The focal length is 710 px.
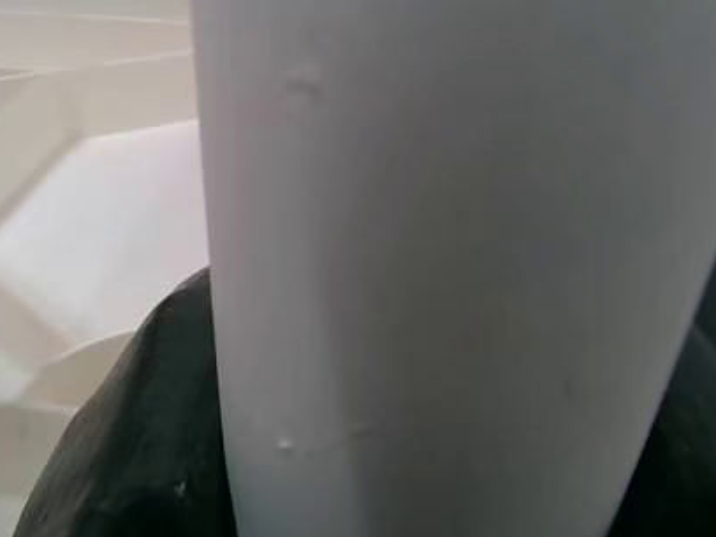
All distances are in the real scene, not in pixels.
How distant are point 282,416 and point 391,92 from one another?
0.087ft

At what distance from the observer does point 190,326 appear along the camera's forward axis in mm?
66

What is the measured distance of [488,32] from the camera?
5.0 cm

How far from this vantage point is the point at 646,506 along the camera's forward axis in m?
0.061

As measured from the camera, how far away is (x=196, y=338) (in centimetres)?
6.5

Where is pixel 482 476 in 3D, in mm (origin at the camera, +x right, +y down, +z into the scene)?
(9, 16, 56)

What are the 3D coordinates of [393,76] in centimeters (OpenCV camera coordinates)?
(0.3, -1.4, 5.2)

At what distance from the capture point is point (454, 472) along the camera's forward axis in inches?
2.22

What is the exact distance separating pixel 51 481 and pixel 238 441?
0.62 inches

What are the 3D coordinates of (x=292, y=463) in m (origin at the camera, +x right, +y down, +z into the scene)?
(-0.005, 0.016, 0.059)

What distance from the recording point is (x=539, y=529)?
2.34 inches

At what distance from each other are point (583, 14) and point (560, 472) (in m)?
0.034

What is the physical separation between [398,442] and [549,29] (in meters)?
0.032

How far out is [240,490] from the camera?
0.063 metres

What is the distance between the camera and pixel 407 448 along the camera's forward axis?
0.056 meters

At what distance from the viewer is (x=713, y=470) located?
0.057 metres
